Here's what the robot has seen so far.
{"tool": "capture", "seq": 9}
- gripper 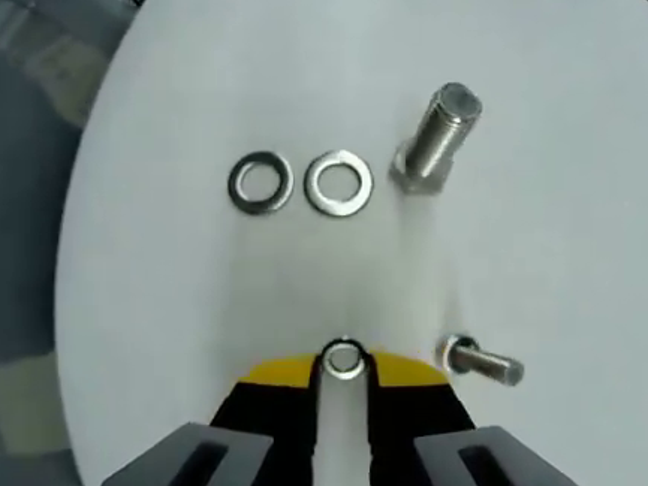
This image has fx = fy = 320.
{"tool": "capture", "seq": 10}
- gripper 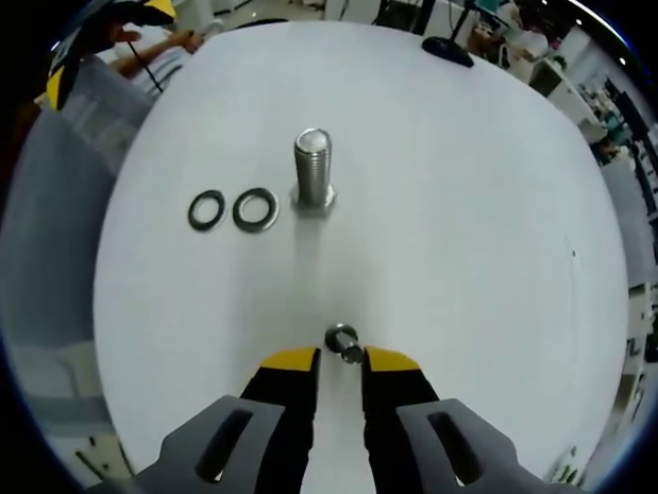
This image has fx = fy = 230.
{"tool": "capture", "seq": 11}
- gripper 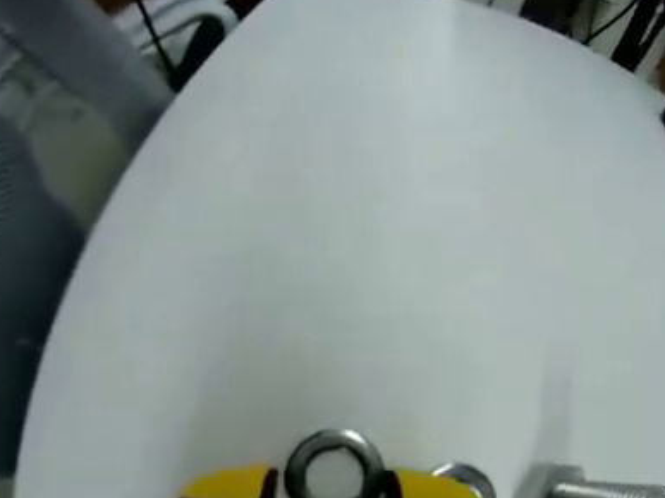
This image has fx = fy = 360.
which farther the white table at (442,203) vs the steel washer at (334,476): the white table
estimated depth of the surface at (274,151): 18.0 cm
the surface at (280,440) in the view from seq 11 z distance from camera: 11.5 cm
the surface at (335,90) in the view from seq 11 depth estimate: 20.6 cm
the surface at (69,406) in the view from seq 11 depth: 11.7 cm
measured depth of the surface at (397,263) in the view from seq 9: 15.3 cm
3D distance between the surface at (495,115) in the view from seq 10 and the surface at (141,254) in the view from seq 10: 45.3 cm
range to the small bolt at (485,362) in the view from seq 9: 10.2 cm
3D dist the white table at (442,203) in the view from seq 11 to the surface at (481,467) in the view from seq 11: 11.6 cm
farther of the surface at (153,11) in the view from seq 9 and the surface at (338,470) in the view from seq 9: the surface at (153,11) in the view from seq 9
